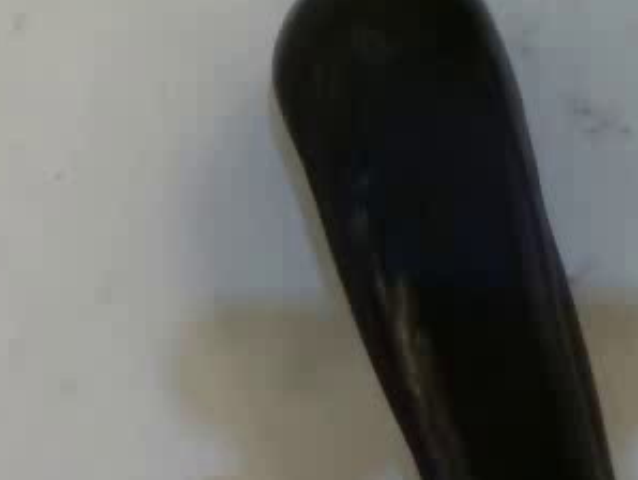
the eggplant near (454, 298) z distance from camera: 21.2 centimeters
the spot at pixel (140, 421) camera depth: 26.2 centimeters
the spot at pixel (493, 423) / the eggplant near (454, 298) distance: 2.1 centimeters
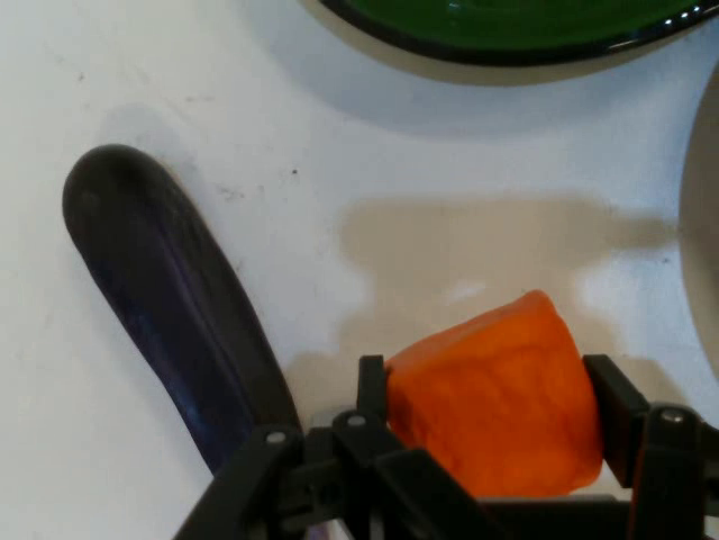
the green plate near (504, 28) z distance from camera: 22.8 centimeters
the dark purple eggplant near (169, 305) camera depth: 24.3 centimeters
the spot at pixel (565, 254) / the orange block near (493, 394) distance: 9.3 centimeters
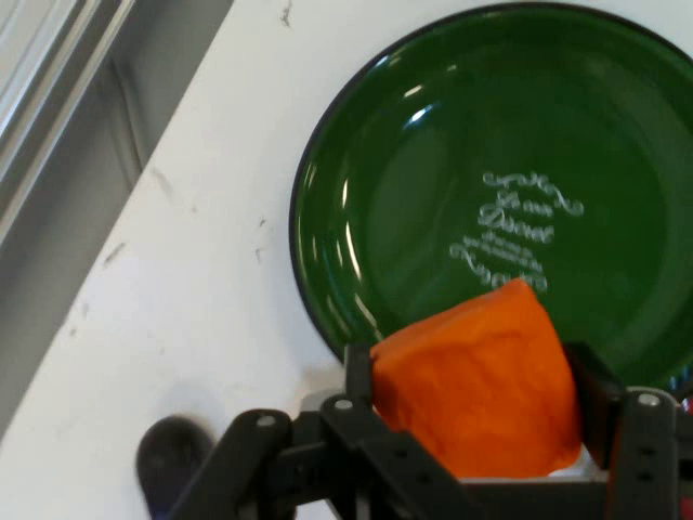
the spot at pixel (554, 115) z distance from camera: 35.0 centimeters
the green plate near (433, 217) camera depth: 36.0 centimeters
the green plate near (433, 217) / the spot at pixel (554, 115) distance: 8.3 centimeters
